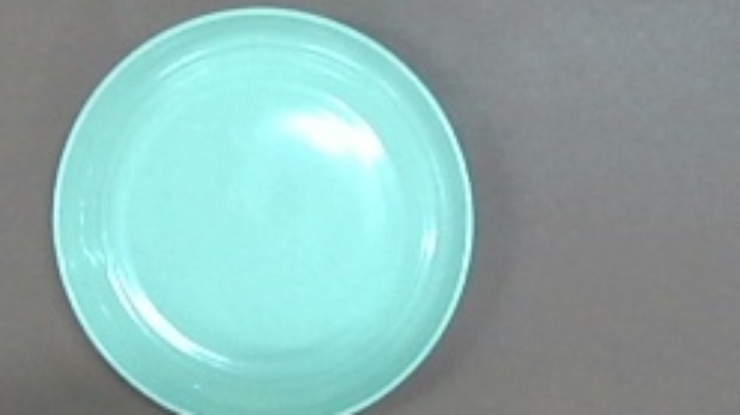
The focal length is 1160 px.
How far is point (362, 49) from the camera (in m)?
0.54
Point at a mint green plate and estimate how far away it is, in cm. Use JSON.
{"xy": [261, 195], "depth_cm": 56.3}
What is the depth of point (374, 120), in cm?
55.4
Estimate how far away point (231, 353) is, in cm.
57.5
